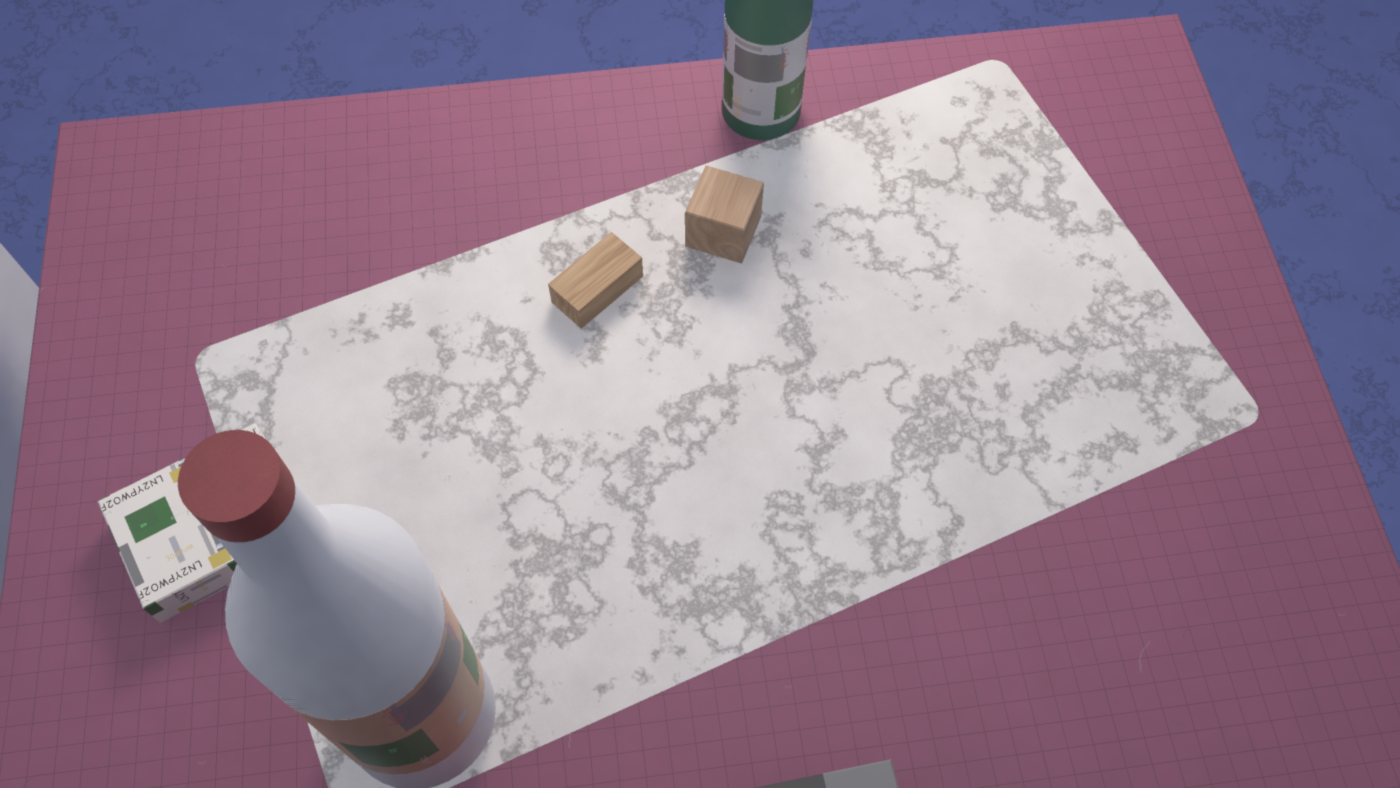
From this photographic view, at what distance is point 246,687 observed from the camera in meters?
0.653

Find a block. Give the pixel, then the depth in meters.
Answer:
[596, 280], 0.741 meters

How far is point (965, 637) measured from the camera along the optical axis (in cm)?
66.7

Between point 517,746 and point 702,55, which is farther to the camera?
point 702,55

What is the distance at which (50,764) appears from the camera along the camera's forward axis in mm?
635

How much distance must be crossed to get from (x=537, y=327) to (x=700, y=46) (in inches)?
42.01

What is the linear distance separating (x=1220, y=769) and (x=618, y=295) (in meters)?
0.413

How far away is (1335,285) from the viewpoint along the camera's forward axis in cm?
155.4

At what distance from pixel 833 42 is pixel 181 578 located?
1295mm

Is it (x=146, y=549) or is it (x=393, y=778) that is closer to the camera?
(x=393, y=778)

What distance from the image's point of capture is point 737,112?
0.799 meters

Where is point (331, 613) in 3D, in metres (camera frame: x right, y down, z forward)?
(-0.127, 0.076, 0.441)

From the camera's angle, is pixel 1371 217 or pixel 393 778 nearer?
pixel 393 778

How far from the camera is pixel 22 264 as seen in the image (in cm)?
155.7

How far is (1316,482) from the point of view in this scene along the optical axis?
70.8 cm

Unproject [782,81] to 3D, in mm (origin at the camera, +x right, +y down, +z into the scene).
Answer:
(50, -188, 768)

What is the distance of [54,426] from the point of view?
72.0cm

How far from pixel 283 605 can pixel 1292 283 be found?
143.1 centimetres
